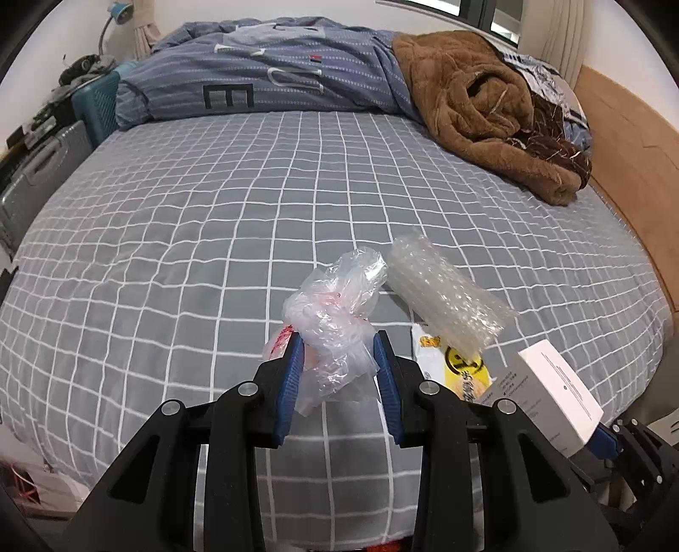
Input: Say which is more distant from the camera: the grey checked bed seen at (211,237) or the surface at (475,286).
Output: grey checked bed seen at (211,237)
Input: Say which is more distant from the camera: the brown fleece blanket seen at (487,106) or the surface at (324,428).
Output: brown fleece blanket seen at (487,106)
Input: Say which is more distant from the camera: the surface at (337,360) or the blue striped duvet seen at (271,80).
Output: blue striped duvet seen at (271,80)
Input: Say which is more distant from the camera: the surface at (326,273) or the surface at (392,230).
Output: surface at (392,230)
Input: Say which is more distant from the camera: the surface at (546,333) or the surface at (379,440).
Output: surface at (546,333)
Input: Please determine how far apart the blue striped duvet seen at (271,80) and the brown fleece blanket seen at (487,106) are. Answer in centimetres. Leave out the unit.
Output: 59.9
